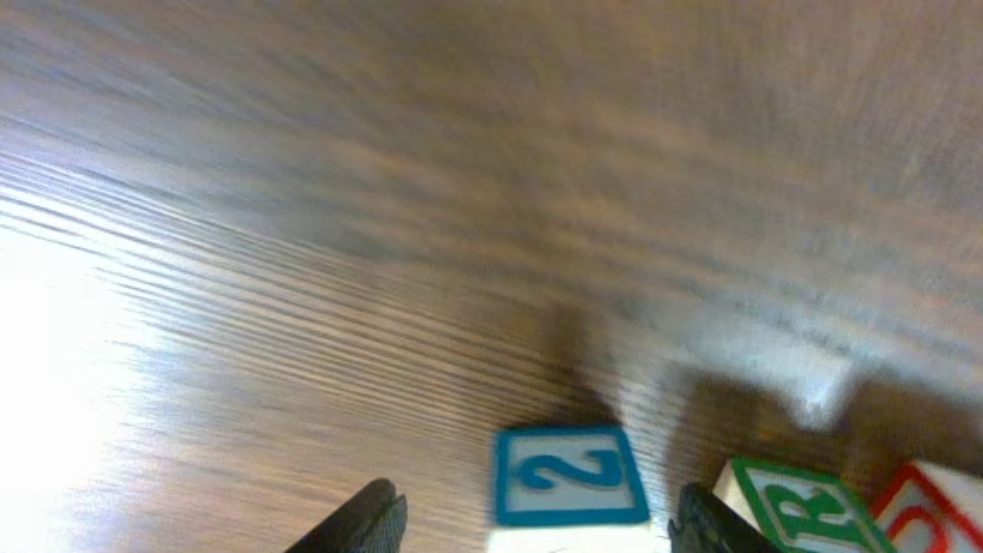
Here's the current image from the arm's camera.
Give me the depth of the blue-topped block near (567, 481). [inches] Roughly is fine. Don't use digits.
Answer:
Four inches
